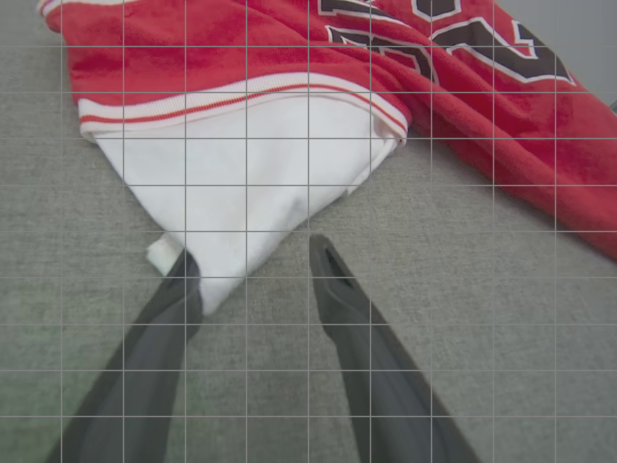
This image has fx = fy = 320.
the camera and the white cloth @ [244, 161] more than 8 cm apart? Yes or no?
yes
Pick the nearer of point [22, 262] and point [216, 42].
point [22, 262]
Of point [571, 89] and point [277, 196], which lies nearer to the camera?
point [277, 196]
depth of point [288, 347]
10.3 cm
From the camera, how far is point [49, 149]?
10.8 cm
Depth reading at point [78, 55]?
11.6 cm
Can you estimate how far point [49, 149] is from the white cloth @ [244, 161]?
7.6 cm
